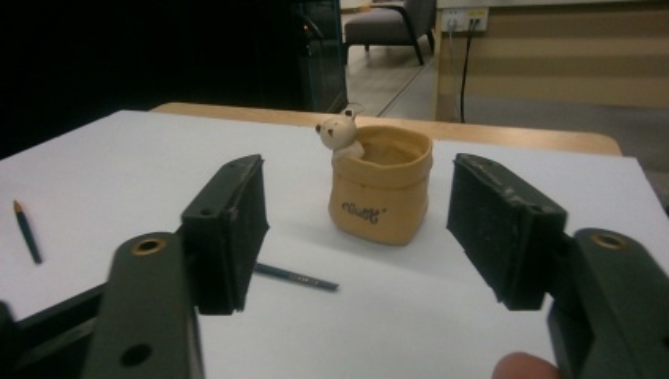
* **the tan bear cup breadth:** 7 centimeters
